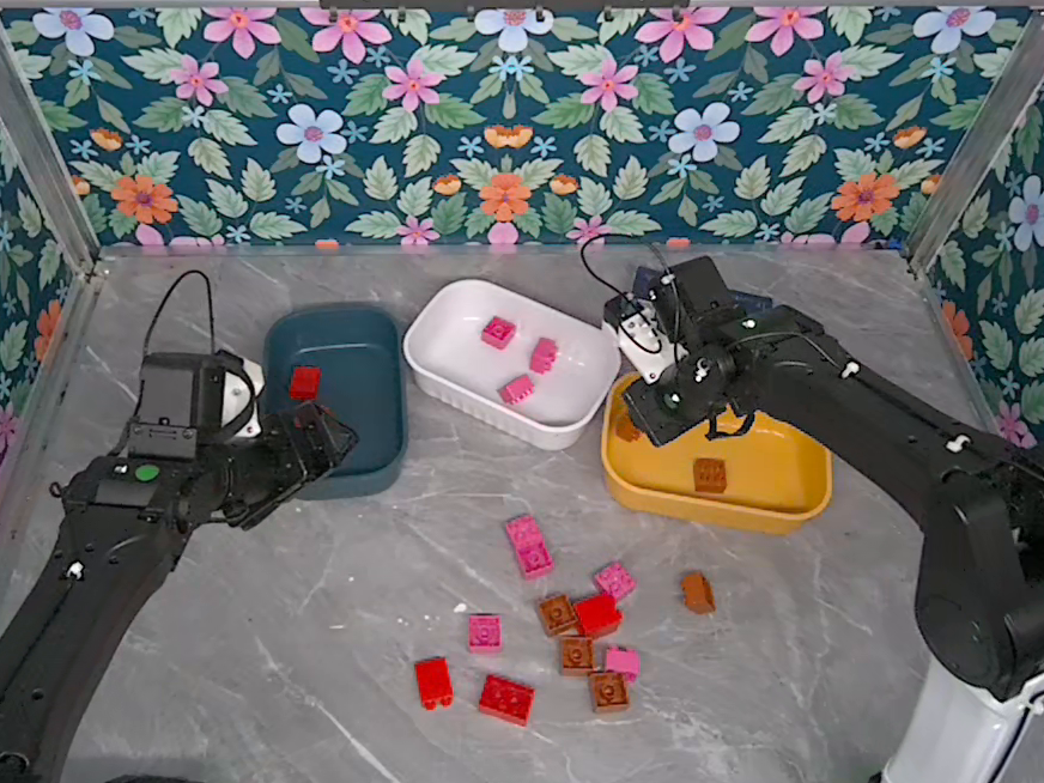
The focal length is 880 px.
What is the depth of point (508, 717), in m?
0.832
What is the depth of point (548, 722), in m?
0.833
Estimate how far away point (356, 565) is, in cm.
93.5
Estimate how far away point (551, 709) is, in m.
0.840
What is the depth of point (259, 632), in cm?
89.1
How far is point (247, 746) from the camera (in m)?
0.825
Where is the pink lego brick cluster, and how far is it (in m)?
(485, 631), 0.867 m
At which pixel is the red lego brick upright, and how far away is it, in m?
(434, 677), 0.854 m
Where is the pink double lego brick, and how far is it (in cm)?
(533, 552), 92.5 cm
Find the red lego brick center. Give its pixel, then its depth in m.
(598, 618), 0.879 m
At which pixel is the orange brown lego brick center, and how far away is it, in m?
(558, 614), 0.887 m
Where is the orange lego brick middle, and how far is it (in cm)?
(575, 656), 85.7 cm
